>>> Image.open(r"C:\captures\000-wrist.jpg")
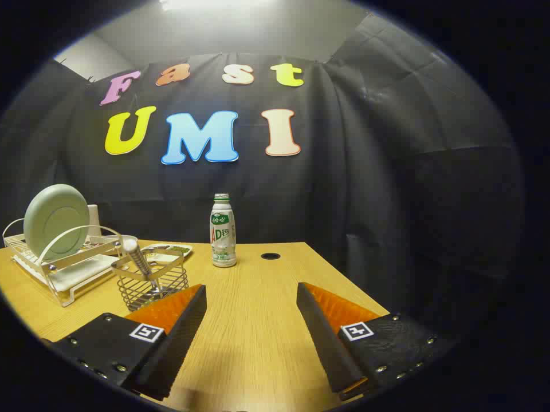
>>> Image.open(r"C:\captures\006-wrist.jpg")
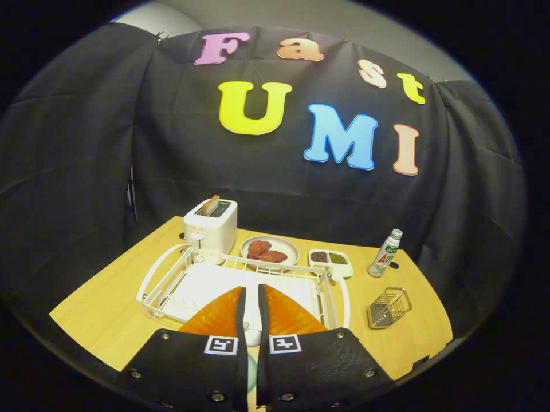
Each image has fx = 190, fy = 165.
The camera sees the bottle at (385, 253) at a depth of 53 centimeters.
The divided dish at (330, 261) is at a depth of 64 centimeters.
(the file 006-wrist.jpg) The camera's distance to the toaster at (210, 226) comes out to 47 centimeters.
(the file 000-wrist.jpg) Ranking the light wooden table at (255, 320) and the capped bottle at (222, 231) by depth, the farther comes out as the capped bottle.
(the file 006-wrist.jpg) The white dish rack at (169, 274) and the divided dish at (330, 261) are 53 centimeters apart.
